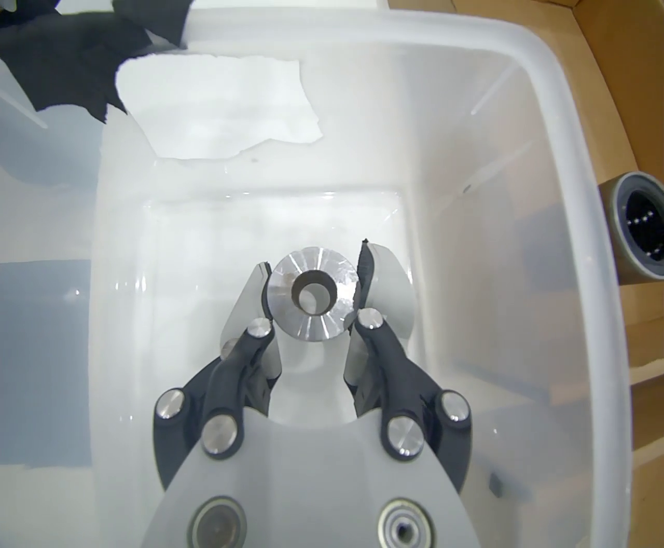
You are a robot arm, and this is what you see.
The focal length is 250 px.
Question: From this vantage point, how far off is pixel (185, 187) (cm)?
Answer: 15.5

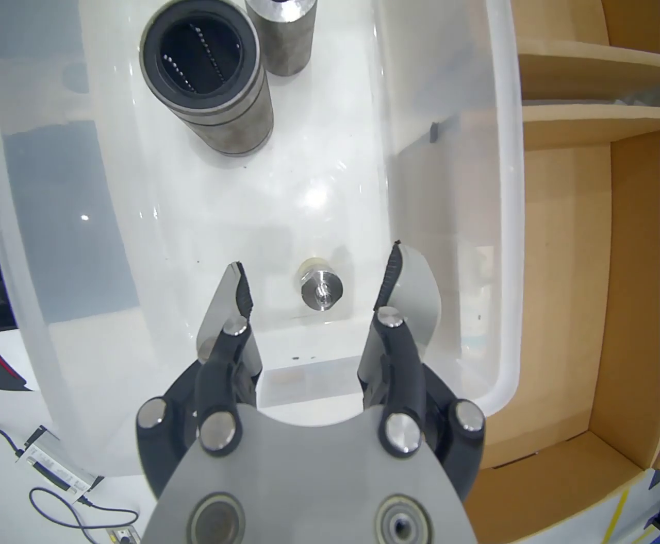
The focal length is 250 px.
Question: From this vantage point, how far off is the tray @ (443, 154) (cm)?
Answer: 12.2

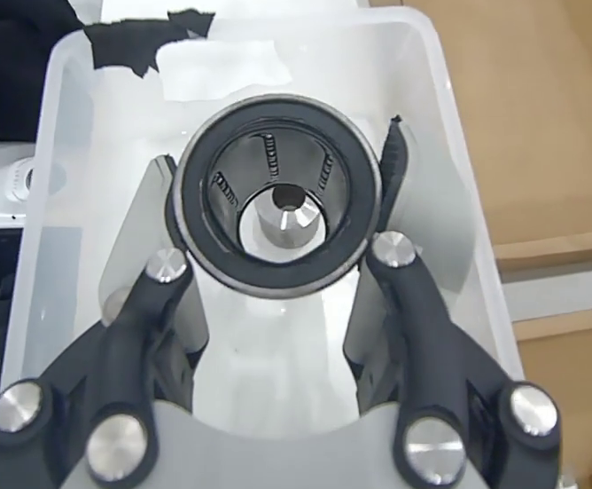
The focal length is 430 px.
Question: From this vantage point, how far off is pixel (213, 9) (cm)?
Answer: 31.3

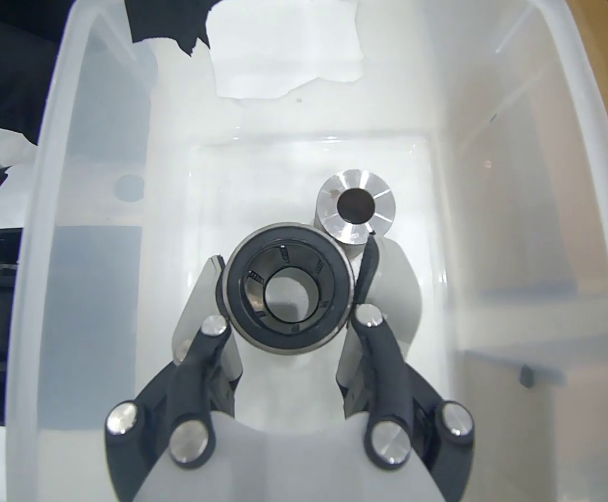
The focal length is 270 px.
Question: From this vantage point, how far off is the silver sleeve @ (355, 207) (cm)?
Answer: 12.8

